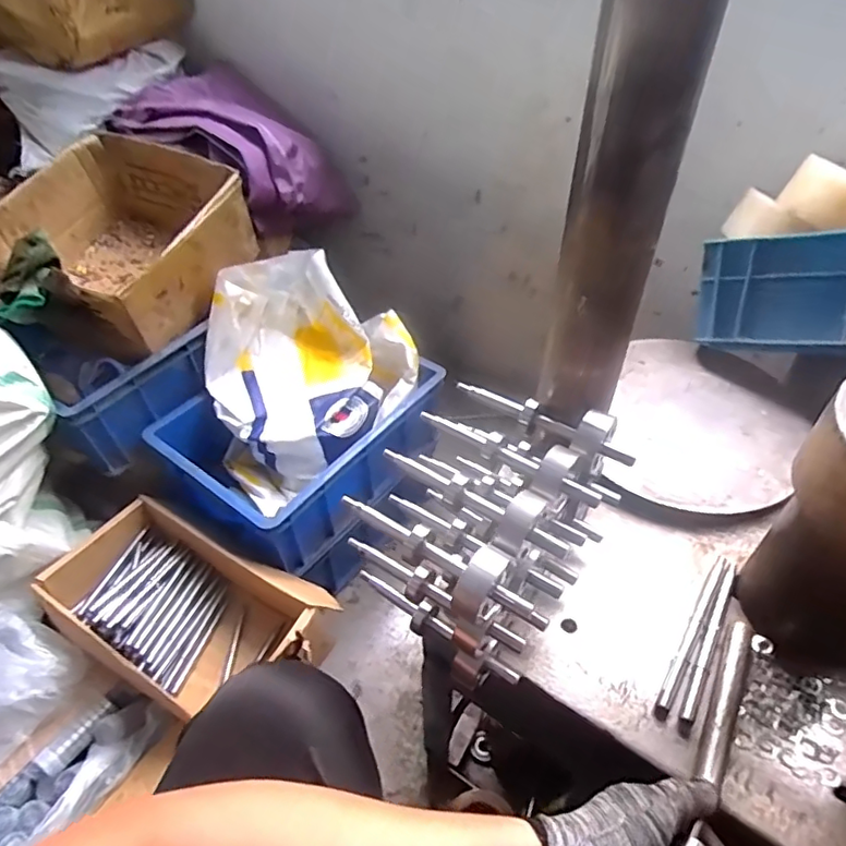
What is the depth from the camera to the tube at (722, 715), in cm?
47.9
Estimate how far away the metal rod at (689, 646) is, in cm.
52.7
